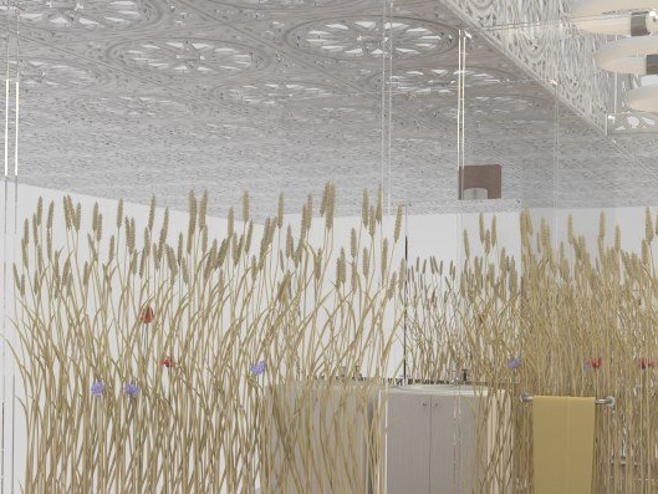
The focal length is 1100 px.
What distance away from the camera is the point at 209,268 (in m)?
4.46

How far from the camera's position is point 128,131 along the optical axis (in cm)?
466

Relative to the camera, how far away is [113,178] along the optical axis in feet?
15.3

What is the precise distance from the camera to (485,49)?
5.35m

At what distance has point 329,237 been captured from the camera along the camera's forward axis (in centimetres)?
425

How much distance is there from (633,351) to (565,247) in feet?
1.87

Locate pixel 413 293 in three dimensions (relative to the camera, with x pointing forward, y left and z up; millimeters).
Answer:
(6724, -515, -282)

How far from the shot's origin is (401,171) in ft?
22.4

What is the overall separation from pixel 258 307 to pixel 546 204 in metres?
1.59

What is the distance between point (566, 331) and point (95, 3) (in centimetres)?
256

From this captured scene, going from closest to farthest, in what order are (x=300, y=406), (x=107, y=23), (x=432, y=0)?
(x=300, y=406)
(x=107, y=23)
(x=432, y=0)

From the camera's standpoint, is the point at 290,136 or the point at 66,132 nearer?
the point at 290,136

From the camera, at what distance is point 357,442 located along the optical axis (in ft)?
13.6

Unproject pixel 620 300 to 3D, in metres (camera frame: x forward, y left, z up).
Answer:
(5.01, -1.32, -0.24)

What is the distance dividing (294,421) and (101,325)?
99 cm

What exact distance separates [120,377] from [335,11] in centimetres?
173

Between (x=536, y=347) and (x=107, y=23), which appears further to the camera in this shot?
(x=536, y=347)

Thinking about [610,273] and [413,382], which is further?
[413,382]

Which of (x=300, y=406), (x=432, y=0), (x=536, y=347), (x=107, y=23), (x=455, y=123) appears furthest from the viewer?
(x=455, y=123)

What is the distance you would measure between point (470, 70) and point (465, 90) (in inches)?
3.8

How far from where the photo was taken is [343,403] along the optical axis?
4.18 metres

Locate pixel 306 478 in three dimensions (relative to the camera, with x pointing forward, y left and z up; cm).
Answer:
(423, 9, -90)

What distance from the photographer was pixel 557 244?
16.9 ft
